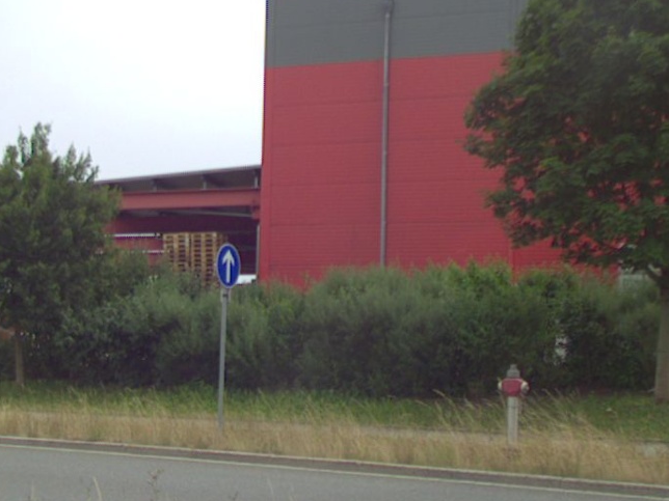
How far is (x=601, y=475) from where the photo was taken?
10403 mm

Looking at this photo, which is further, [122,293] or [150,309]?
[122,293]

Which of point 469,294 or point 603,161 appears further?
point 469,294

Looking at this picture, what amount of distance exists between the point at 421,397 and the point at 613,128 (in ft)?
20.2

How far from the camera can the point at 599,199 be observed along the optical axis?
58.2 feet

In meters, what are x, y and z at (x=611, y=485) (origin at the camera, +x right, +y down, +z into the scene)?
(2.57, 2.16, 10.08)

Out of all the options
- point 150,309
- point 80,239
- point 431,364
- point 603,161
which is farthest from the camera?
point 80,239

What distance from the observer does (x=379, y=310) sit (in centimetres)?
2083

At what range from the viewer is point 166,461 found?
476 inches

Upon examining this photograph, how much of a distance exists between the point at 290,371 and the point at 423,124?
414 inches

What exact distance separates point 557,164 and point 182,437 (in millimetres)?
7633

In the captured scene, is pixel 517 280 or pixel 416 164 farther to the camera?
pixel 416 164

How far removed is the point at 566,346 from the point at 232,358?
22.0 feet

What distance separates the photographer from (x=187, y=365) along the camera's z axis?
22804 mm

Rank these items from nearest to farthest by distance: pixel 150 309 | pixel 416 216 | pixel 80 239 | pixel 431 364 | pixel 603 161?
1. pixel 603 161
2. pixel 431 364
3. pixel 150 309
4. pixel 80 239
5. pixel 416 216

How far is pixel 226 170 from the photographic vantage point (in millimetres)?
31168

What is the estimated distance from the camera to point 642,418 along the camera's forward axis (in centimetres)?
1804

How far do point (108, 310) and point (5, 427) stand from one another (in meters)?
9.41

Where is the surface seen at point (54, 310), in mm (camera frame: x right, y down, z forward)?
(-6612, 1365, 23821)

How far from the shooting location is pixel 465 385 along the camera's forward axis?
2074 centimetres

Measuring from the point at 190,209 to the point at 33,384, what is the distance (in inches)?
319

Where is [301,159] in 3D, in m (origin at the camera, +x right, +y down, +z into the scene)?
(-1.02, -2.59, 30.76)

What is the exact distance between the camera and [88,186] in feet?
85.0
